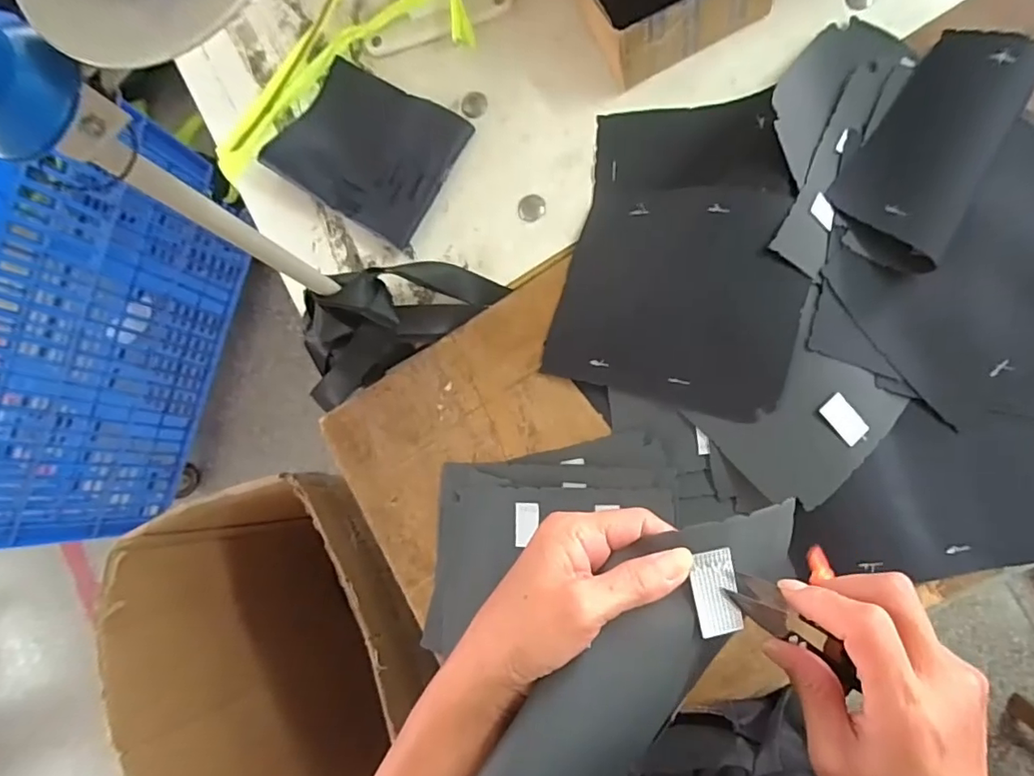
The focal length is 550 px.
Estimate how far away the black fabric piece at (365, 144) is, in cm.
51.7
